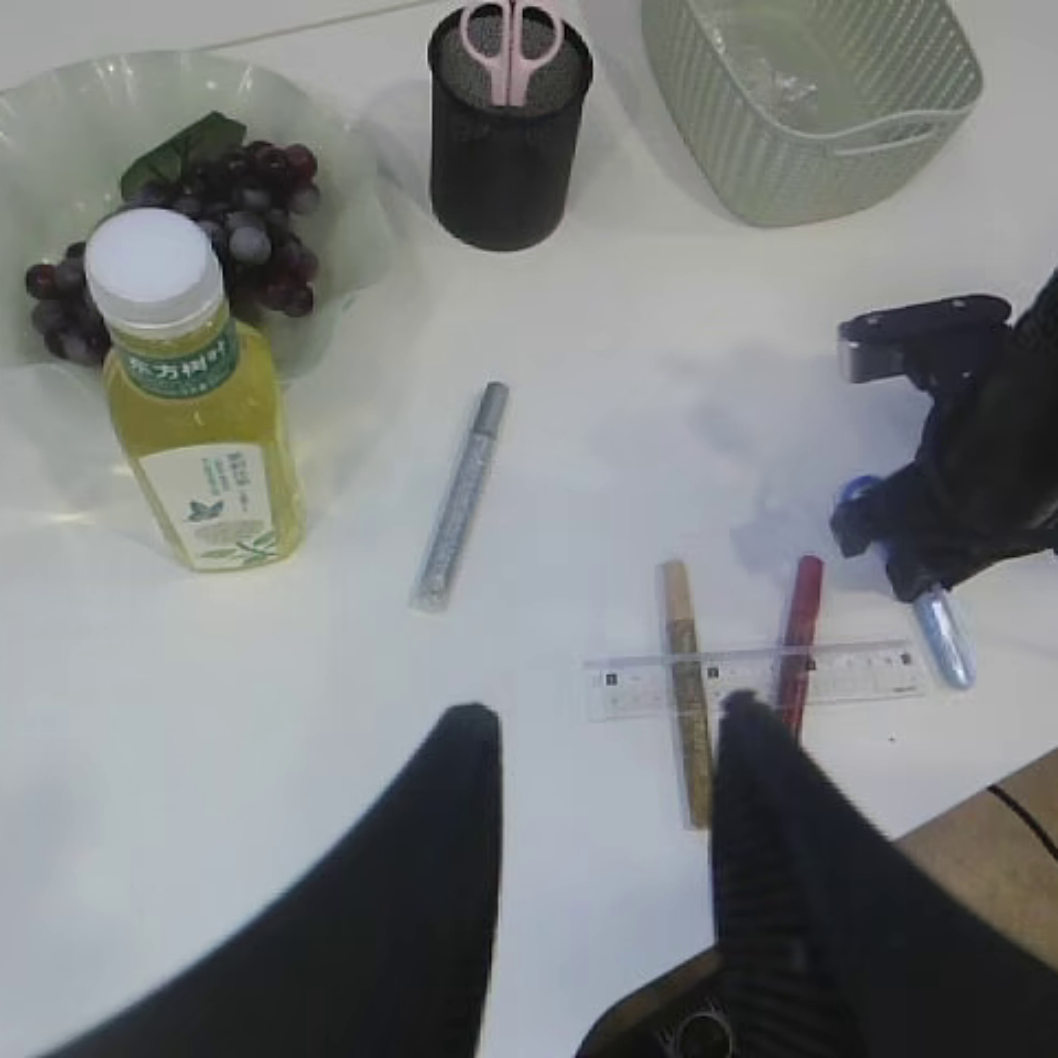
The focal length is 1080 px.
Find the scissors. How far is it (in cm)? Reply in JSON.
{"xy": [508, 67], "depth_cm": 56.9}
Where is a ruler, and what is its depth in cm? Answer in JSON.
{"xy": [876, 671], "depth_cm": 54.5}
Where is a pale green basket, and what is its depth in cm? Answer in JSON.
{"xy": [889, 67], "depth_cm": 68.9}
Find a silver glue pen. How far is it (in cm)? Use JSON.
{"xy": [448, 541], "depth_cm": 53.0}
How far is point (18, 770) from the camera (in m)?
0.466
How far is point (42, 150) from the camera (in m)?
0.557
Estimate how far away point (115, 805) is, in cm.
46.6
